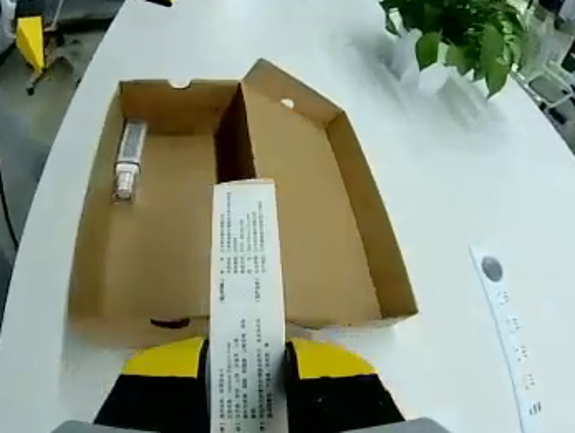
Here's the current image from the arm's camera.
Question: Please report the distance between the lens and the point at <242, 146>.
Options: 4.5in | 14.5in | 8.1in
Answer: 14.5in

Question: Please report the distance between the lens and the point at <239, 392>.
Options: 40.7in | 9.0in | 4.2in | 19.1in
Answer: 4.2in

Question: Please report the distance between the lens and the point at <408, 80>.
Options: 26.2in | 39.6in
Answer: 26.2in

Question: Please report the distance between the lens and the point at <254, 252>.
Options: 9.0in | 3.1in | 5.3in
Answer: 5.3in

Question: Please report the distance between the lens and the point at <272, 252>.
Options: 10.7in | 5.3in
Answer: 5.3in

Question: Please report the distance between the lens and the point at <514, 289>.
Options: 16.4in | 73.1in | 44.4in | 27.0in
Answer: 16.4in

